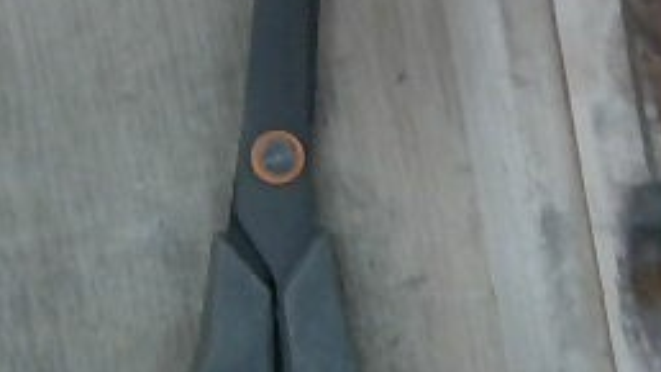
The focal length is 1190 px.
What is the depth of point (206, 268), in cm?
23.0
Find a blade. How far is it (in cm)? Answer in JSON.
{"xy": [272, 211], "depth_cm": 22.8}
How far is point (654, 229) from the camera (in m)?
0.19
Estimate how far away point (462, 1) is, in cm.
22.1
